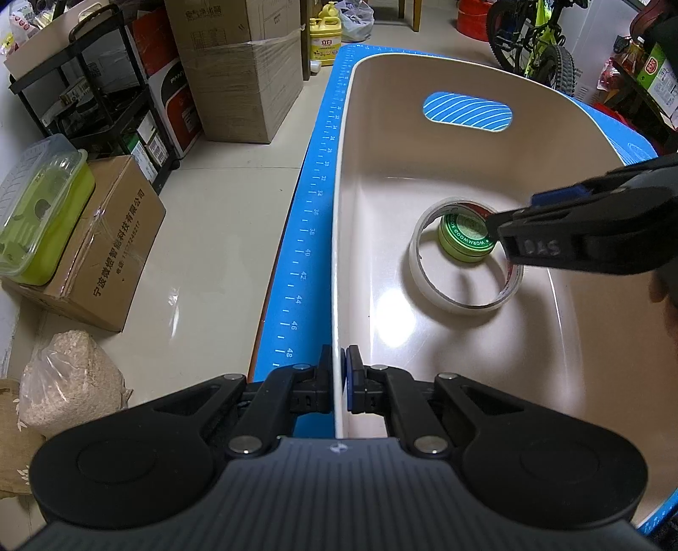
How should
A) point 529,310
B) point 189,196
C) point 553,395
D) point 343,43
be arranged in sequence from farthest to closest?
1. point 343,43
2. point 189,196
3. point 529,310
4. point 553,395

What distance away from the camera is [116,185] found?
1.938 ft

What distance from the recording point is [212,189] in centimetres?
86.7

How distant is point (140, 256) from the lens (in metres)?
0.720

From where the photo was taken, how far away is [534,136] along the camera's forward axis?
0.225 metres

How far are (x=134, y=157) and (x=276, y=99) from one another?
495 mm

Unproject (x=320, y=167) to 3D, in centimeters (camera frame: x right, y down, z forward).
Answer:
(-1.8, -10.3, 27.9)

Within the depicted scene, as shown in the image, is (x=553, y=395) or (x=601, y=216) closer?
(x=601, y=216)

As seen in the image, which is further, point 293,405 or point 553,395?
point 553,395

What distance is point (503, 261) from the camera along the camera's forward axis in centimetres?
24.4

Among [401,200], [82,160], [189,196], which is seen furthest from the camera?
[189,196]

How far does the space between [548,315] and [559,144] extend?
15.1 centimetres

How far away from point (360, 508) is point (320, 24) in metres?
1.507

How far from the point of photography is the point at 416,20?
4.602 feet

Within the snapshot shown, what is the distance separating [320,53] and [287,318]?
1377 mm

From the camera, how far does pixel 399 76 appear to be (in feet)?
0.654

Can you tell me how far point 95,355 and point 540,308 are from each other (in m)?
0.806

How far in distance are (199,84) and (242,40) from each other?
22.4 centimetres

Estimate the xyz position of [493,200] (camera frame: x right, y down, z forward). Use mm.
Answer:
(149, -76, 275)

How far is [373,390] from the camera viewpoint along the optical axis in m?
0.104

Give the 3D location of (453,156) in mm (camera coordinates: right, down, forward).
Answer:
(104, -113, 264)

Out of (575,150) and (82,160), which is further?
(82,160)

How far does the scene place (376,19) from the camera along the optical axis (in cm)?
155.0
